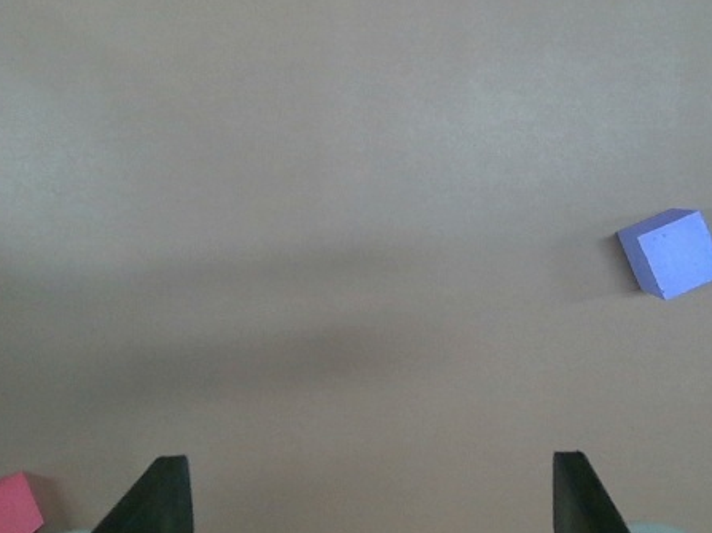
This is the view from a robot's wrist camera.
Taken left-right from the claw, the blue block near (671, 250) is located 23.2 cm right.
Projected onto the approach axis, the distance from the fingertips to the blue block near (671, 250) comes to 35.8 cm.
